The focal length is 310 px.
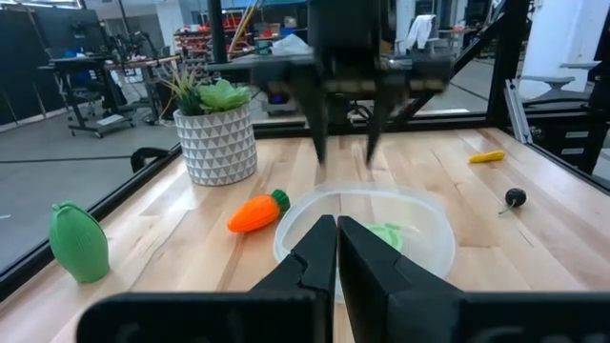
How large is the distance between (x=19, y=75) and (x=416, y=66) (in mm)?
5136

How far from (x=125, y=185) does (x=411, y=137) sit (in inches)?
23.57

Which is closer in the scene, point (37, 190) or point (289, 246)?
point (289, 246)

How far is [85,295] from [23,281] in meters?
0.092

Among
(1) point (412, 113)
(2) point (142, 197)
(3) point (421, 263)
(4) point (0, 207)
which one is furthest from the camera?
(4) point (0, 207)

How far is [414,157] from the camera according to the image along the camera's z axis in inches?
23.79

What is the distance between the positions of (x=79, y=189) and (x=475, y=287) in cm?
301.3

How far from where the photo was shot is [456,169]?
0.540m

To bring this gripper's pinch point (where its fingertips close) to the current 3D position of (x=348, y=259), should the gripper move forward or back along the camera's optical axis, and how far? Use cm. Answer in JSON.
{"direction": "back", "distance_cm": 2.5}

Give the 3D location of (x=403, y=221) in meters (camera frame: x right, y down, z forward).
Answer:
(0.123, 0.060, 0.395)

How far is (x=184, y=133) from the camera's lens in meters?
0.539

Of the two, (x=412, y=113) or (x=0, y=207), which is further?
(x=0, y=207)

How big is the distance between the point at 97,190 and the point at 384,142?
2.589 m

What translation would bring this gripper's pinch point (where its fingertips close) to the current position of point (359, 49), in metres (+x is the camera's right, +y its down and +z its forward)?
(0.035, -0.128, 0.158)

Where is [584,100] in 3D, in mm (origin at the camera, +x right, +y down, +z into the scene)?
(690, -184, 761)

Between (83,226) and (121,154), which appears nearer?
(83,226)

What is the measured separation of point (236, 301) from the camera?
0.114ft

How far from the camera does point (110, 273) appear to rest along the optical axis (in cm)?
35.9

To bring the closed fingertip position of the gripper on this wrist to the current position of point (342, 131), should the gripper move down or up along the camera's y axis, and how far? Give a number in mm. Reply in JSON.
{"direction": "up", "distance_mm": 129}

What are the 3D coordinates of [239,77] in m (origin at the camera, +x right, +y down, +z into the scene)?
(-0.222, -0.316, 1.007)

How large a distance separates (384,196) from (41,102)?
16.645 feet

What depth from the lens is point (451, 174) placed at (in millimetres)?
522

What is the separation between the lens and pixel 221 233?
16.00 inches

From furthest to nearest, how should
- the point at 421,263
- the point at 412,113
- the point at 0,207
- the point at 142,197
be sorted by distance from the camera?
the point at 0,207
the point at 412,113
the point at 142,197
the point at 421,263

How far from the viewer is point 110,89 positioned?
3808 mm

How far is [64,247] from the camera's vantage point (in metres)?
0.327

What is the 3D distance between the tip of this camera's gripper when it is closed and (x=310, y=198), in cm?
34.5
